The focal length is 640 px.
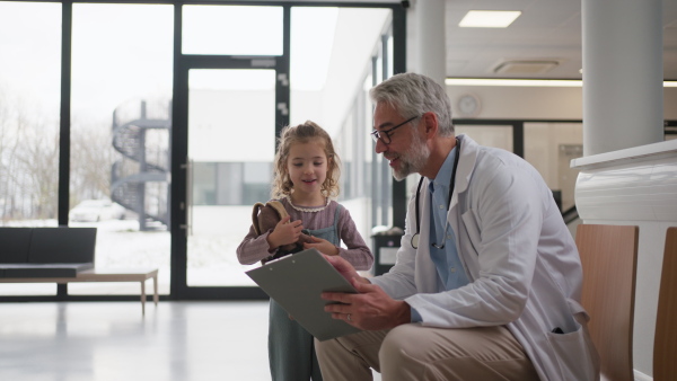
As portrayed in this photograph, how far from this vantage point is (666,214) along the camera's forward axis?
2.18m

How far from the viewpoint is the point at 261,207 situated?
224 cm

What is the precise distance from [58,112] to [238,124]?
1.77 meters

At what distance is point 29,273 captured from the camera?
211 inches

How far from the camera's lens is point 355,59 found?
280 inches

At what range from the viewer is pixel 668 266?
1.40 meters

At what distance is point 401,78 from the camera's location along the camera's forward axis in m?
1.75

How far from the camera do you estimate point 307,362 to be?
225cm

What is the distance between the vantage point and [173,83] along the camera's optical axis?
6.33 m

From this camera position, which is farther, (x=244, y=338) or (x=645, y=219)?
(x=244, y=338)

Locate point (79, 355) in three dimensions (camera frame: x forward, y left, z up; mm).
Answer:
(3709, 1508, -963)

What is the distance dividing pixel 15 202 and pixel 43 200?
283mm

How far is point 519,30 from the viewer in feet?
23.3

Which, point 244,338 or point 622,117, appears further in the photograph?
point 244,338

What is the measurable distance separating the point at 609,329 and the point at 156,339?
3.22 meters

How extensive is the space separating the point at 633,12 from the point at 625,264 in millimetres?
1650

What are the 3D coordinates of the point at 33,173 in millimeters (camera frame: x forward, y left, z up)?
(6254, 2997, 172)

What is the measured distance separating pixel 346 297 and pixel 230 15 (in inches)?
215

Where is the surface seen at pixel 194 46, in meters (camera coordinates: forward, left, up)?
(6.36, 1.44, 1.44)

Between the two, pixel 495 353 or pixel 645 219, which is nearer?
pixel 495 353

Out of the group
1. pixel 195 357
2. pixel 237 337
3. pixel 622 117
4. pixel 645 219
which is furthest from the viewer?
pixel 237 337

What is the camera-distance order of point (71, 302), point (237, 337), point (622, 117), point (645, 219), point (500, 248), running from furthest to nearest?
point (71, 302) → point (237, 337) → point (622, 117) → point (645, 219) → point (500, 248)

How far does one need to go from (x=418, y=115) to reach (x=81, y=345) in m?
3.15
